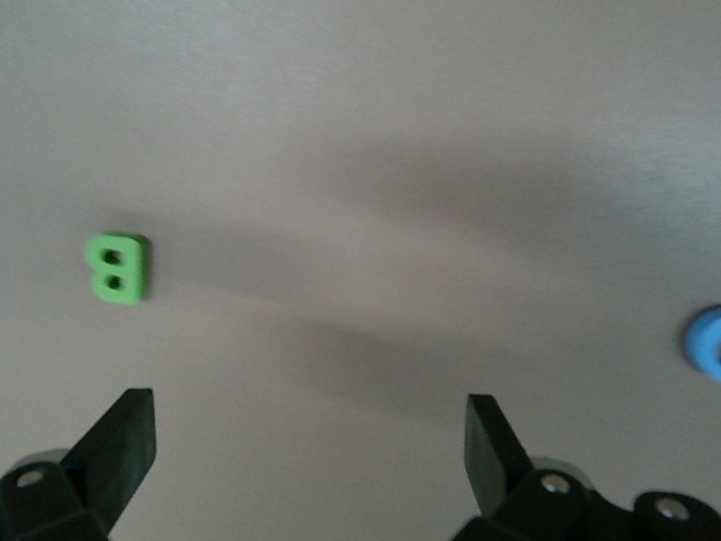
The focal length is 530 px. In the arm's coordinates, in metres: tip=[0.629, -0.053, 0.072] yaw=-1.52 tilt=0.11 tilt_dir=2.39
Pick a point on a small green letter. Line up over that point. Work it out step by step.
Small green letter: at (116, 257)
Where the gripper would land: (335, 327)
Offset right in the picture ≈ -0.099 m
Offset up in the picture ≈ 0.033 m
Picture right, in the arm's axes = (cos(yaw), sin(yaw)) = (cos(-1.52), sin(-1.52)) = (0.051, -0.999)
Picture up, in the arm's axes = (-sin(yaw), cos(yaw)) = (0.999, 0.051)
Move = offset right × picture right + offset up × picture up = -0.099 × (0.051, -0.999) + 0.033 × (0.999, 0.051) = (0.028, 0.101) m
Target = tip + move = (0.629, -0.053) + (0.028, 0.101) = (0.657, 0.048) m
Distance to move = √(0.028² + 0.101²) = 0.105 m
Already lined up (within 0.02 m)? 0.105 ≥ 0.02, so no
